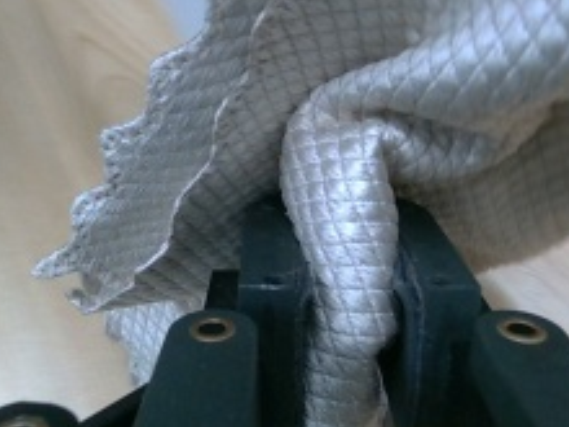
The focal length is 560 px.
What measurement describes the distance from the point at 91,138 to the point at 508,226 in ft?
0.509

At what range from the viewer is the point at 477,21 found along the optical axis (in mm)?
69

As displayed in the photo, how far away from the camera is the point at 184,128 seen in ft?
0.293

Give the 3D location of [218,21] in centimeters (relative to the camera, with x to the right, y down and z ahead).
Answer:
(-0.9, -2.6, 7.7)

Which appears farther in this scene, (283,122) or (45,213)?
(45,213)

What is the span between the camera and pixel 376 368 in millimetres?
81

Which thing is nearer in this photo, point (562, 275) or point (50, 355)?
point (562, 275)

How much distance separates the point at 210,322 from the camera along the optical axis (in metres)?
0.072

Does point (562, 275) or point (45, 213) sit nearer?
point (562, 275)

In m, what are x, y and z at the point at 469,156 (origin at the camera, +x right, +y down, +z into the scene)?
(0.027, -0.008, 0.082)

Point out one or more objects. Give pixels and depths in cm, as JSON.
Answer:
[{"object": "grey quilted cloth", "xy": [513, 60], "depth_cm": 6.6}]

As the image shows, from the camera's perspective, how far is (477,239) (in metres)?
0.098

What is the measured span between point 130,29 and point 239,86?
0.532 feet

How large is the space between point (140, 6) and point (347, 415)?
19.9cm

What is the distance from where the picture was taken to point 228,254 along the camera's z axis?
10.4cm

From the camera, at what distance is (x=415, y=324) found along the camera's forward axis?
0.245 ft

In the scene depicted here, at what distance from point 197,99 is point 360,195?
29mm

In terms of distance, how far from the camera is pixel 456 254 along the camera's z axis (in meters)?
0.079
